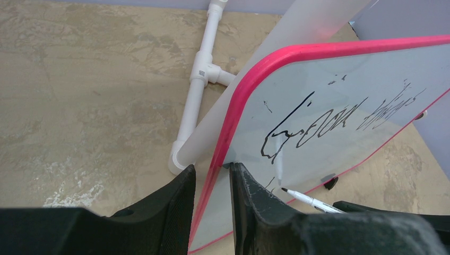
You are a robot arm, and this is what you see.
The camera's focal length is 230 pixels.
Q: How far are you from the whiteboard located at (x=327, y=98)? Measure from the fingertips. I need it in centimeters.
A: 8.4
